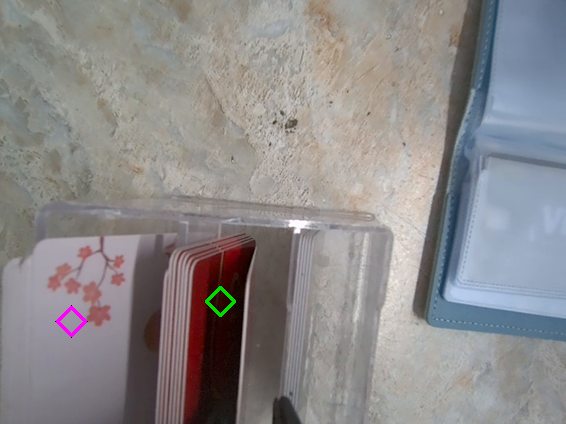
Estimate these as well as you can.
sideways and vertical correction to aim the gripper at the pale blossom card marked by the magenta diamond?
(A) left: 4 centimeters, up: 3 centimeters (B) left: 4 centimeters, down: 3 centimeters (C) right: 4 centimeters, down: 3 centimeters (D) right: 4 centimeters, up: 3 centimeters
(A)
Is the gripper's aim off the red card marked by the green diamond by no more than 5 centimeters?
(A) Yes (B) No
(A)
